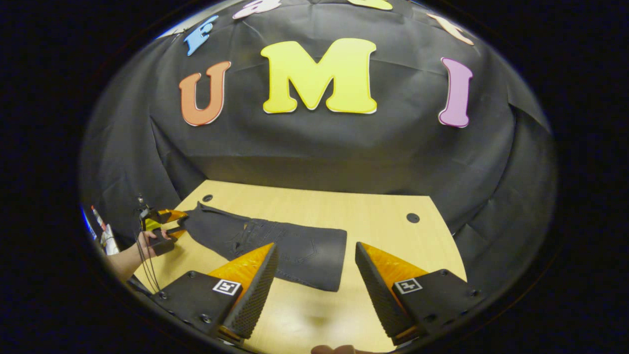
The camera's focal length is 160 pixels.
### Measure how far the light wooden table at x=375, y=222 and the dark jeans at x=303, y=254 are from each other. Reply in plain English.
A straight line from the light wooden table at x=375, y=222 to the dark jeans at x=303, y=254 would be 0.264m long.

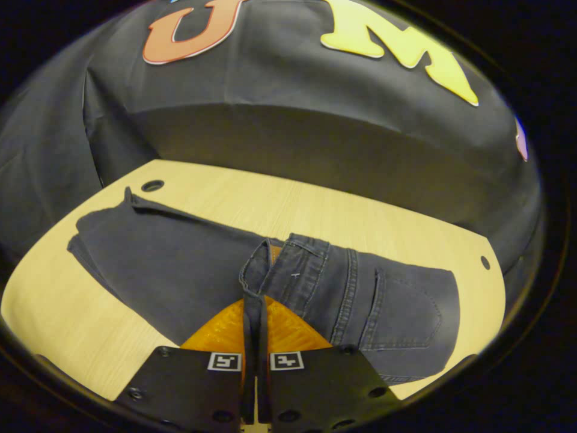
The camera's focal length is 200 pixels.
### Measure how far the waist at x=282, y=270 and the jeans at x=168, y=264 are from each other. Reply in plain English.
A straight line from the waist at x=282, y=270 to the jeans at x=168, y=264 would be 0.138m long.

